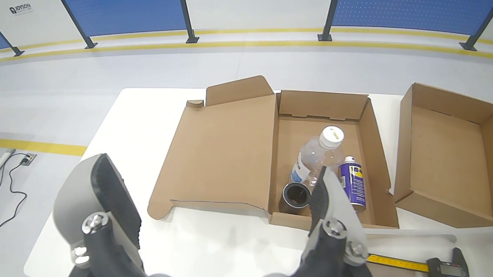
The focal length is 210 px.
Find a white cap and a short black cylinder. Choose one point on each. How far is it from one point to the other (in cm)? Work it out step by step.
White cap: at (333, 135), depth: about 29.3 cm
Short black cylinder: at (294, 199), depth: about 37.8 cm
Difference in the image plane: about 11.3 cm
Depth difference = 37.8 - 29.3 = 8.5 cm
Straight-line distance = sqrt(difference in the image plane^2 + depth difference^2) = sqrt(11.3^2 + 8.5^2) = 14.1 cm
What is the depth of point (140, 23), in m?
2.44
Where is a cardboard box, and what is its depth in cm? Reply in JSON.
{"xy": [235, 146], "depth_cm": 47.3}
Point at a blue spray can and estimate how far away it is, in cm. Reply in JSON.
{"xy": [351, 177], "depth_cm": 39.7}
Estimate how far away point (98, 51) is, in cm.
262.7
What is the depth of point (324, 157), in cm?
31.9
